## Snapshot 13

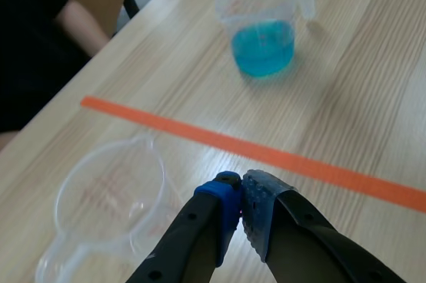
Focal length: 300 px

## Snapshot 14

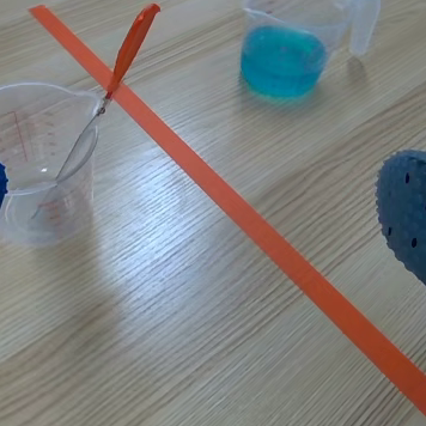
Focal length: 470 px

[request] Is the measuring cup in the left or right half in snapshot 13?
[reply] left
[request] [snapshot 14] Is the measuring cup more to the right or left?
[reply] right
